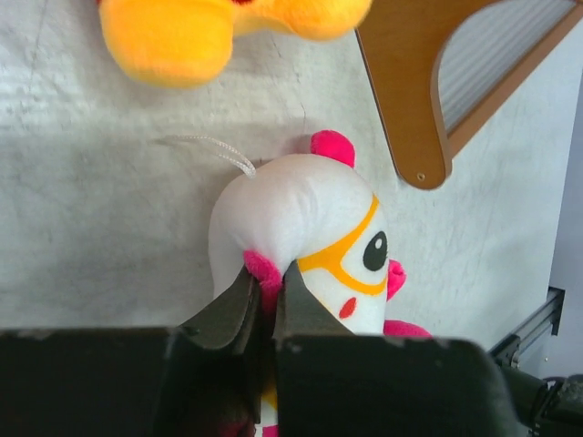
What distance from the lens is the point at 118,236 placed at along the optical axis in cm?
15.8

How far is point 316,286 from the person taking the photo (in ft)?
0.478

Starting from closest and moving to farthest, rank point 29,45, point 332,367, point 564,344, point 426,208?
point 332,367
point 29,45
point 426,208
point 564,344

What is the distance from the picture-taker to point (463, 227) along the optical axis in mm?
368

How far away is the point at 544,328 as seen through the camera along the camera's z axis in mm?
633

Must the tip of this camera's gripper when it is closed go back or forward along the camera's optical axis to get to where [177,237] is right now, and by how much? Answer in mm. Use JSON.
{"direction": "forward", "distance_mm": 25}

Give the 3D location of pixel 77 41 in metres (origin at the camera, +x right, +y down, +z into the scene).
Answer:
(-0.081, -0.070, 0.136)

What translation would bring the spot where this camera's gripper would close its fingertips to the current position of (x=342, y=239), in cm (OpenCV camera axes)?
(2.7, -1.0, 0.1)

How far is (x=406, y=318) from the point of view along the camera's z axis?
327 millimetres

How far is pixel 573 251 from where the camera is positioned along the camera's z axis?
2.085 feet

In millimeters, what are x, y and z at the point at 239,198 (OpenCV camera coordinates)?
(-19, -9, 135)

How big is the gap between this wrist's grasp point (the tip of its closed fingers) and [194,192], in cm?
5.9

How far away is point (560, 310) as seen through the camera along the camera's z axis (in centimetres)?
66.8

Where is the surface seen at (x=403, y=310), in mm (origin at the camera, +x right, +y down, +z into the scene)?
(102, 79, 321)

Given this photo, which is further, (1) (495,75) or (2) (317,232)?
(1) (495,75)

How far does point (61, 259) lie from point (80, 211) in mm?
21

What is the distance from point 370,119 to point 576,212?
22.76 inches

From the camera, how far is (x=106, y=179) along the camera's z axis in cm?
15.1

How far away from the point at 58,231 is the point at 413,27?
205mm

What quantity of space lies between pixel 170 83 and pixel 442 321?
1.179 ft

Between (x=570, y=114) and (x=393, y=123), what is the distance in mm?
458

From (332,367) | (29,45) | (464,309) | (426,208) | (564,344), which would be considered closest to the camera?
(332,367)

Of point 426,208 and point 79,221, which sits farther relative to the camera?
point 426,208

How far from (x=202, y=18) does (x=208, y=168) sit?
0.257 feet

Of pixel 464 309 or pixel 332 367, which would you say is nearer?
pixel 332 367

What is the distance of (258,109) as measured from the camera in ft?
0.629

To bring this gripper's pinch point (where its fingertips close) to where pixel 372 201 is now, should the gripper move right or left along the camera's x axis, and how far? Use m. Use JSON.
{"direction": "right", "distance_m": 0.042}
